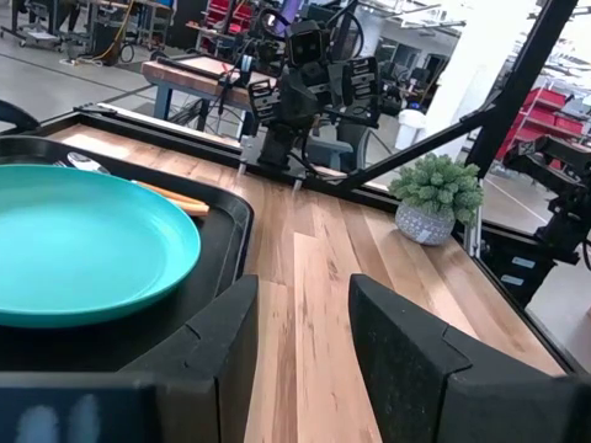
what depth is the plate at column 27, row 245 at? I'd estimate 36.6 cm.
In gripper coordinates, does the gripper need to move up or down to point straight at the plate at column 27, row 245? Shift down.
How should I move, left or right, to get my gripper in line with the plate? I'm going with left.
